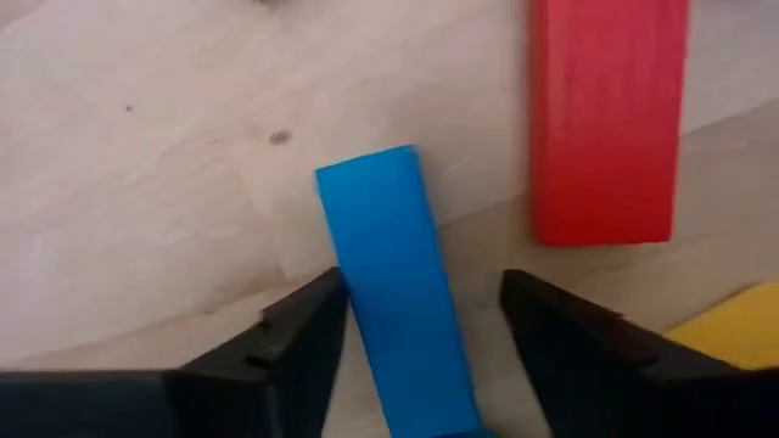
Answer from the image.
- Of the two objects the yellow block at 730,341 and the flat blue rectangular block at 398,292, which is at the greater distance from the gripper's fingertips? Format: JSON
- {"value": "yellow block"}
- The flat blue rectangular block at 398,292 is where the red block at 604,116 has to end up. Which way does it move, left or right? Format: JSON
- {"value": "left"}
- With the red block at 604,116 as the fixed target, is the yellow block at 730,341 moved down or up in the image? Format: JSON
- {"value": "up"}
